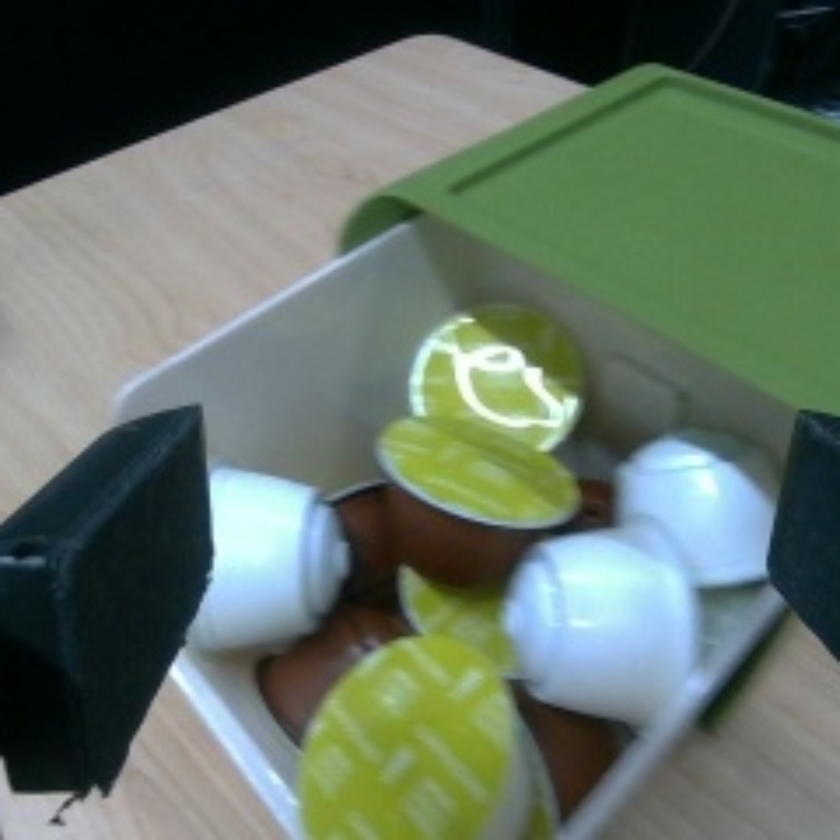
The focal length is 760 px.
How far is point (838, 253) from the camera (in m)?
0.188
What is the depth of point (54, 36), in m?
0.835
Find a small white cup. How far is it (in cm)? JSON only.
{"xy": [278, 568], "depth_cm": 18.4}
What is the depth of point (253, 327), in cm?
19.8
